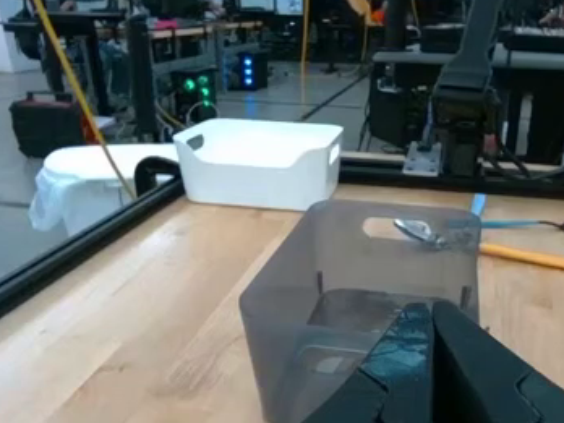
**Question:** Please report the distance between the lens and pixel (443, 397).
**Answer:** It's 0.079m away.

**Question:** Let me know the depth of pixel (488, 5).
**Answer:** Close to 0.683m.

**Question:** What's the z-distance of pixel (410, 161) from the camera?
**Answer:** The depth is 0.779m.

**Question:** Distance of pixel (205, 331) from the lens?
**Answer:** The depth is 0.421m.

**Question:** Where along the depth axis is pixel (31, 355), counting from the camera?
**Answer:** Depth: 0.405m.

**Question:** Compute the norm of the vector from pixel (488, 5) to pixel (34, 358).
**Answer:** Just about 0.654m.

